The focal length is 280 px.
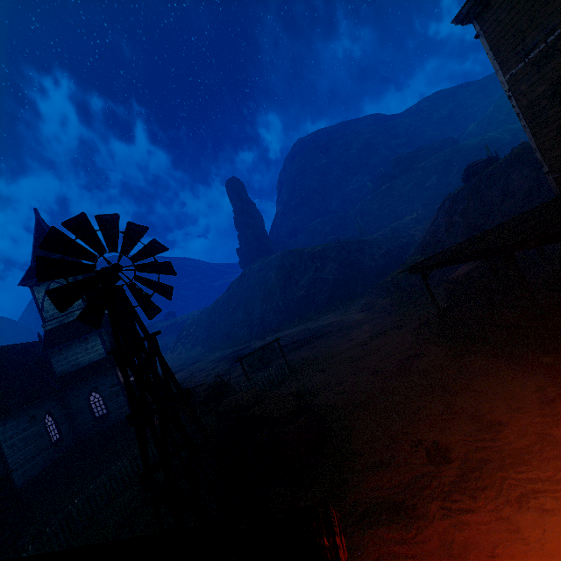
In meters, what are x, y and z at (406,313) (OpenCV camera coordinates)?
(9.20, 2.40, 20.52)

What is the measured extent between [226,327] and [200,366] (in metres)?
20.6

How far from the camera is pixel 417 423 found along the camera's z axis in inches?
319

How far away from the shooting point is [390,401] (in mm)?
9867

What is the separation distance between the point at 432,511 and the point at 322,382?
9.02m

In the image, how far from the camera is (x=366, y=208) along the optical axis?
76.1 metres

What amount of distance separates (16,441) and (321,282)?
37.1 metres

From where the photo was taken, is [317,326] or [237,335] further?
[237,335]

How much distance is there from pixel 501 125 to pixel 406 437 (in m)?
86.7

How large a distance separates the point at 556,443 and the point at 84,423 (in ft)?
86.2

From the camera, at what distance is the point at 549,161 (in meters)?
10.1

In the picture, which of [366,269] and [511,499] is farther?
[366,269]

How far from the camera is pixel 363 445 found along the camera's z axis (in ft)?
26.9

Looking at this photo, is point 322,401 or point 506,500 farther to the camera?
point 322,401

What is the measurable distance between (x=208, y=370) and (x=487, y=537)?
32581 millimetres

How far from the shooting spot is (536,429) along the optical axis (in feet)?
20.4

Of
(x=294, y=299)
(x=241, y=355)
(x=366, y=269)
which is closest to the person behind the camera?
(x=241, y=355)

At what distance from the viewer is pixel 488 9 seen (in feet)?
32.8

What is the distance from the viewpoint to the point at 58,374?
2100cm

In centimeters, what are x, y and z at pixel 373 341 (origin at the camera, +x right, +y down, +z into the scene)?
(579, 378, 1739)

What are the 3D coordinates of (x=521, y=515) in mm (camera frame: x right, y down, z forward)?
(4028, 3940, 4695)

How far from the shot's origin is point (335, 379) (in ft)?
45.8

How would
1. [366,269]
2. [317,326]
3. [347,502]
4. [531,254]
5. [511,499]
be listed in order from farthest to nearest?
[366,269] > [317,326] > [531,254] > [347,502] > [511,499]
